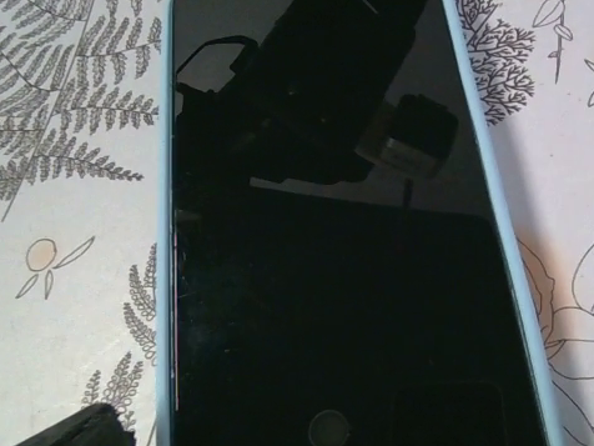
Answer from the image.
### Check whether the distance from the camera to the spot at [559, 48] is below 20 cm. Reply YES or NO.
YES

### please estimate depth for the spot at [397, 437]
9.6 cm

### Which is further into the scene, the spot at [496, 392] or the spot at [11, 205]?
The spot at [11, 205]

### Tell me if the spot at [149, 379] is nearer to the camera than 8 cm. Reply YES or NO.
NO

